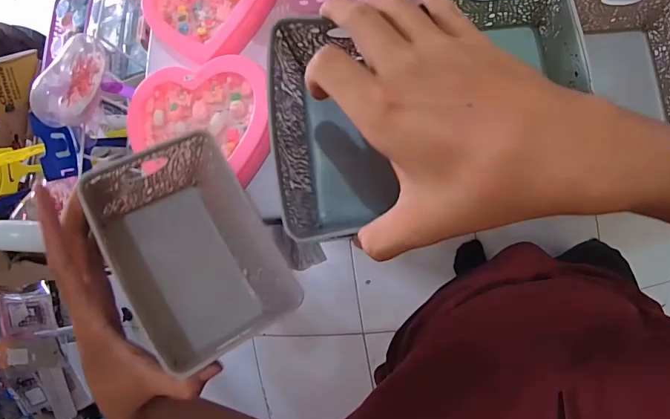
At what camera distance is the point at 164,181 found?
0.341 metres

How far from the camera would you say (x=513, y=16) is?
0.332 metres

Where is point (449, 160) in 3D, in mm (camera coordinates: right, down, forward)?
(48, -20, 187)

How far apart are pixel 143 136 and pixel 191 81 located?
74 mm

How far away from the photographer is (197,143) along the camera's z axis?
323 millimetres

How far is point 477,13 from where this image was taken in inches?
12.89

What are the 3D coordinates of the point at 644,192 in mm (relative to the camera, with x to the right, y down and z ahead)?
(132, -2, 166)

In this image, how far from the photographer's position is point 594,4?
28.7cm

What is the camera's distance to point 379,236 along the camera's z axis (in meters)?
0.234

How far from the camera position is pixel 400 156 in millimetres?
202

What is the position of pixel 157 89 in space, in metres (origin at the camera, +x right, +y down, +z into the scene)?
(-0.175, -0.102, 0.405)

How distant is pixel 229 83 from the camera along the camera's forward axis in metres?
0.393

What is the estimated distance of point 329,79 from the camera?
0.723 feet
